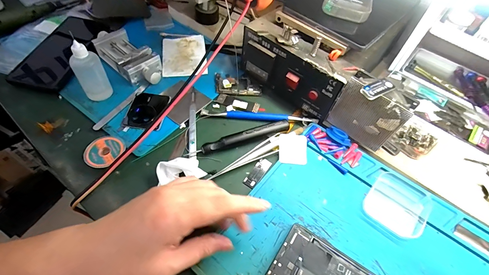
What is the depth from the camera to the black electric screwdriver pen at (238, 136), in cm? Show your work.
Edges: (200, 150), (289, 123)
Physical size across the view ≈ 12.4 cm
Size in the image = √((289 - 200)² + (150 - 123)²) = 93 px
Focal length ≈ 250 px
Depth = focal length × physical size / size in the image = 250 × 12.4 / 93 = 33.3 cm
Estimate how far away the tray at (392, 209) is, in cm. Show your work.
Edges: (368, 191), (425, 226)
Physical size across the view ≈ 8.0 cm
Size in the image = √((425 - 368)² + (226 - 191)²) = 67 px
Depth = focal length × physical size / size in the image = 250 × 8.0 / 67 = 29.9 cm
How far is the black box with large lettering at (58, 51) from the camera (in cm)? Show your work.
Edges: (29, 87), (98, 21)
Physical size across the view ≈ 15.6 cm
Size in the image = √((98 - 29)² + (87 - 21)²) = 95 px
Depth = focal length × physical size / size in the image = 250 × 15.6 / 95 = 41.1 cm
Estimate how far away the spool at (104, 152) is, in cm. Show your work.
Edges: (88, 166), (117, 138)
Physical size across the view ≈ 4.9 cm
Size in the image = √((117 - 88)² + (166 - 138)²) = 40 px
Depth = focal length × physical size / size in the image = 250 × 4.9 / 40 = 30.6 cm
